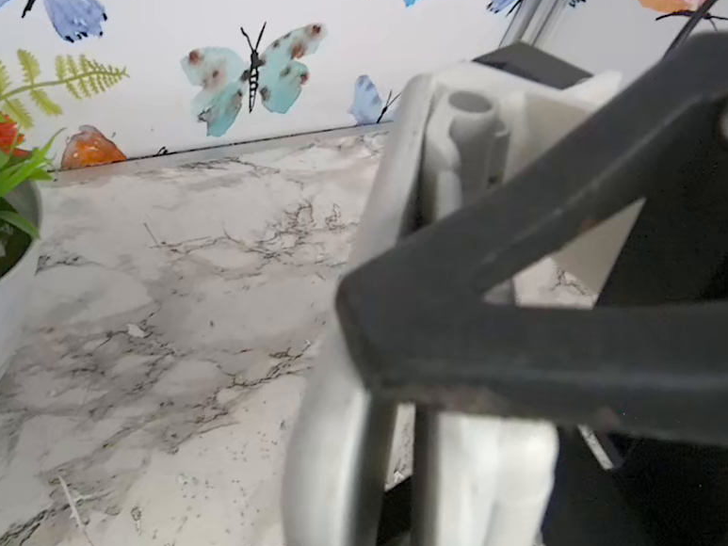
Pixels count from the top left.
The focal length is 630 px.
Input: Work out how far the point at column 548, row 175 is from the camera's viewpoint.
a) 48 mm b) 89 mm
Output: b
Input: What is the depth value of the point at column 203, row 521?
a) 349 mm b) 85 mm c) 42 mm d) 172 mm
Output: a
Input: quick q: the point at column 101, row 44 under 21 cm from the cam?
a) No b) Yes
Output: a
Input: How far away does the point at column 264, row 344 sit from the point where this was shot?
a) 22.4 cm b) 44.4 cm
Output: b
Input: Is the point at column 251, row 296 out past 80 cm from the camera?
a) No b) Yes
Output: a
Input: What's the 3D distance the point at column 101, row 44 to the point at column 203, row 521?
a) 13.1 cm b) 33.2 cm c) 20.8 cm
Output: b
